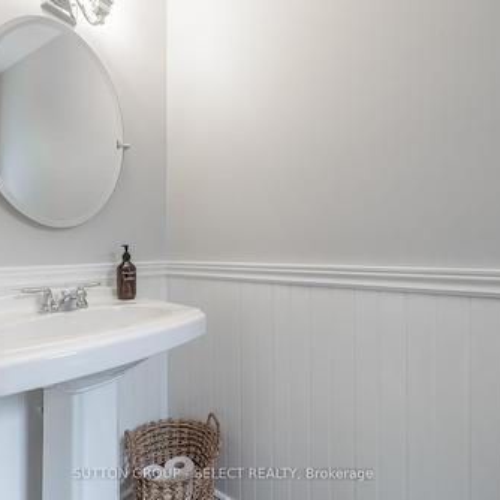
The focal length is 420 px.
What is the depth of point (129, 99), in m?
1.417
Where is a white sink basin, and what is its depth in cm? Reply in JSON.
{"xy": [53, 340], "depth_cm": 85.0}
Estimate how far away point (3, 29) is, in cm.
108.7
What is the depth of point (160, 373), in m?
1.536
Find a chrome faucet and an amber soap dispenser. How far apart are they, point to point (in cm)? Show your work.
Chrome faucet: pixel (62, 298), depth ≈ 114.4 cm
Amber soap dispenser: pixel (126, 277), depth ≈ 128.7 cm
Difference across the image ≈ 14.9 cm
Depth difference = 128.7 − 114.4 = 14.3 cm
Total distance = √(difference across the image² + depth difference²) = √(14.9² + 14.3²) = 20.7 cm
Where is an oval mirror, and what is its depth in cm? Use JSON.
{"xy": [47, 122], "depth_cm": 120.3}
